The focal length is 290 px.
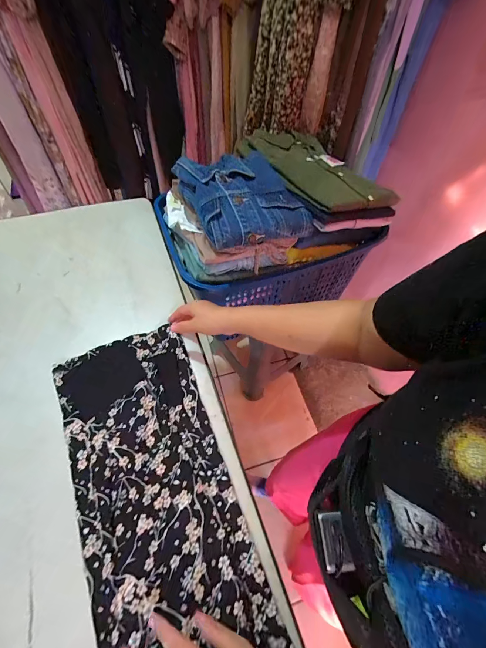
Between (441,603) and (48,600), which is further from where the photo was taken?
(48,600)

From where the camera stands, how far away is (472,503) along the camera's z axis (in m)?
0.178

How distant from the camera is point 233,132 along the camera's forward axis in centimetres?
111.0

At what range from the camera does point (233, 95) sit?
997 mm

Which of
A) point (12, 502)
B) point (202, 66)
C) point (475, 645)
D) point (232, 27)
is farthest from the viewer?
point (202, 66)

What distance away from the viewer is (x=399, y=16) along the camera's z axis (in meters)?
0.678

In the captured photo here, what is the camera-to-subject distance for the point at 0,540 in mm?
384

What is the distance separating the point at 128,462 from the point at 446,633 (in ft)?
1.271

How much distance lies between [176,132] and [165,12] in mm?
350

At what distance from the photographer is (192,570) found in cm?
36.1

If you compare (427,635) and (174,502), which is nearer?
(427,635)

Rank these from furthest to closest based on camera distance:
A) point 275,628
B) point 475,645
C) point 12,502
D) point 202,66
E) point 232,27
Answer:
point 202,66 > point 232,27 > point 12,502 > point 275,628 > point 475,645

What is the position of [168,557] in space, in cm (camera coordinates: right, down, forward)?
(-9.3, 29.1, 36.7)

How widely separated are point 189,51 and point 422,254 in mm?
1051

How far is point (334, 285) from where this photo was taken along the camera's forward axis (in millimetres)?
847

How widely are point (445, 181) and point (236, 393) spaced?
1032mm

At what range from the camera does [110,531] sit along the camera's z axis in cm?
37.9

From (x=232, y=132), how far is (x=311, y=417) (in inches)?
45.74

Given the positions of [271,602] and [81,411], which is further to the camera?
[81,411]

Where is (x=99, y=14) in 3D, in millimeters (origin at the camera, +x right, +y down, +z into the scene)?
(-427, -920, 874)

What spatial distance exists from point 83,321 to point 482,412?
2.022 feet

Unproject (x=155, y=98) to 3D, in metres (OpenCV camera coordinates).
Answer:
(-0.316, -0.818, 1.064)

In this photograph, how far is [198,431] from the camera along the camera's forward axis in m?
0.471
